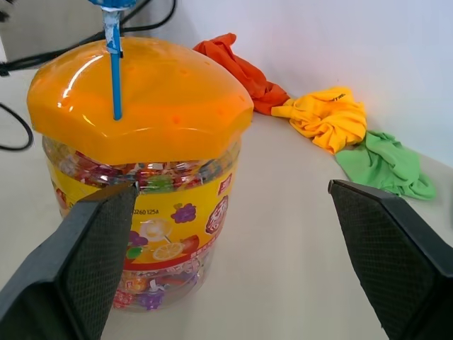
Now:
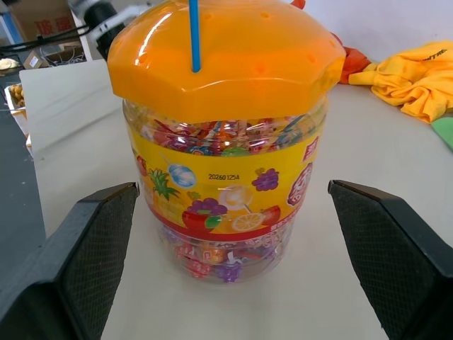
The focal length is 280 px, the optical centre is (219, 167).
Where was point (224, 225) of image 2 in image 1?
[145, 255]
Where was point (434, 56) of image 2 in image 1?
[337, 98]
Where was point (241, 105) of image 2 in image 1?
[159, 150]
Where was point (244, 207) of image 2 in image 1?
[164, 238]
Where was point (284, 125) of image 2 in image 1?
[200, 165]
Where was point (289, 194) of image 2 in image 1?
[206, 224]
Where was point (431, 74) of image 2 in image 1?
[334, 113]
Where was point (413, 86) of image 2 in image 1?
[321, 121]
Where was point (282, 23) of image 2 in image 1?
[198, 78]
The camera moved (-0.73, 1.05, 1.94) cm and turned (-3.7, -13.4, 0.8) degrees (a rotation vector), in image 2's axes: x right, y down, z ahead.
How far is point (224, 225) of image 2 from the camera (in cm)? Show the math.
Same point in image 1: (145, 255)
Lens distortion: small
Without the rotation = (145, 255) rotated by (3.7, 13.4, -0.8) degrees = (214, 233)
Disparity in x = 214 - 224 = -10 px
Pixels from centre = 214 - 219 = -5 px
Depth = (focal length * move right - pixels from centre * move ahead) / disparity = (280 * (-0.73) - (-5) * 1.94) / (-10) = (-204.4 - (-9.7)) / (-10) = -194.7 / (-10) = 19.5 cm
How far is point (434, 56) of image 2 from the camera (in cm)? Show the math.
Same point in image 1: (337, 98)
Lens distortion: too large to triangulate
Estimated depth ~ 53.3 cm
